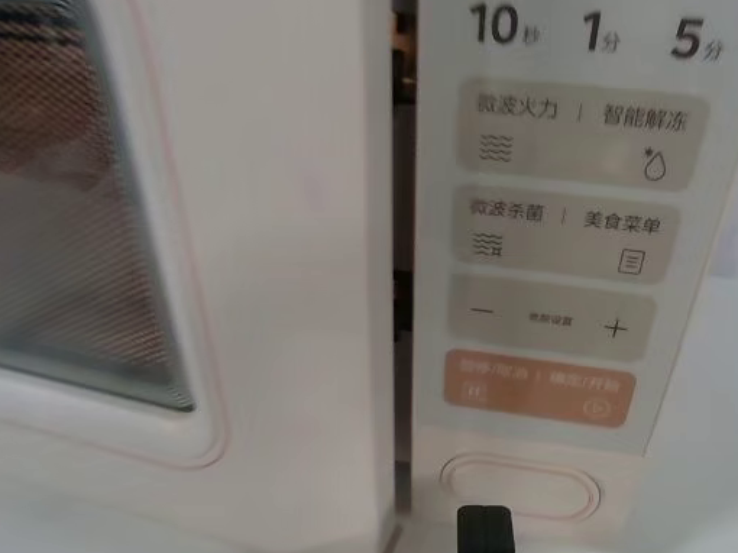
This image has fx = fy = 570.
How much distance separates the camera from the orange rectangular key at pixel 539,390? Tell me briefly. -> 0.179 m, roughly.
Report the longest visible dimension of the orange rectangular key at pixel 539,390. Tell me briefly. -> close to 0.058 m
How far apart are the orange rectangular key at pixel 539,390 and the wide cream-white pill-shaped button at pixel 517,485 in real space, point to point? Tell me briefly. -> Approximately 0.045 m.
